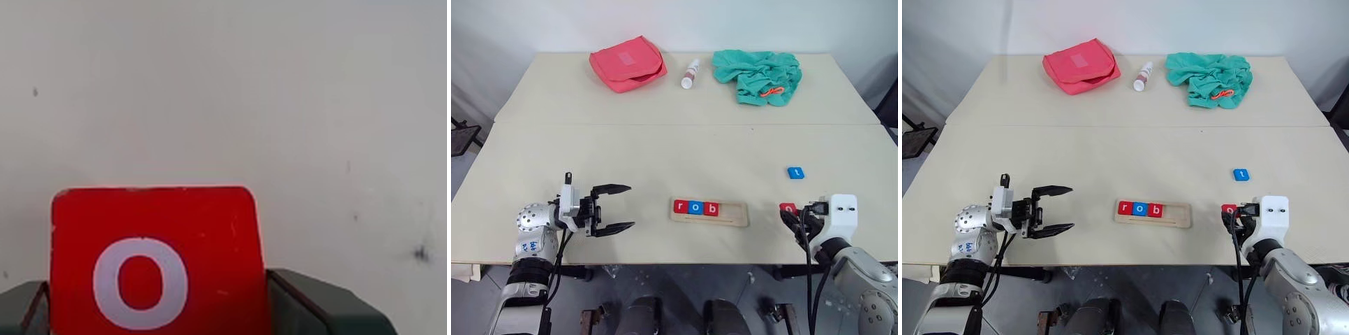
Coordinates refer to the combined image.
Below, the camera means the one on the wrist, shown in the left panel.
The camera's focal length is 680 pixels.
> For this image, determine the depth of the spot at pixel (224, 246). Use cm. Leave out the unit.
10.2
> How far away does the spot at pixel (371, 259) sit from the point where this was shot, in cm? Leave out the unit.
14.4
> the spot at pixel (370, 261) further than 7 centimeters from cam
Yes
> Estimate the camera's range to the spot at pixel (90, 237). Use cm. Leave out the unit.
10.0
